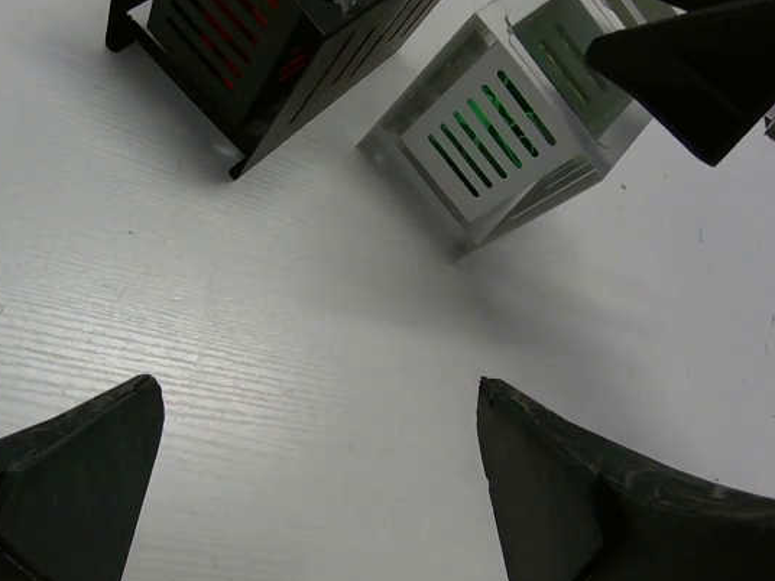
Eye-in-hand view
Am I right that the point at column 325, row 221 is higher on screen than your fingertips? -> yes
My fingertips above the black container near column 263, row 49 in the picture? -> no
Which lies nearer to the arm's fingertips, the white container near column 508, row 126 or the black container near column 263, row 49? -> black container
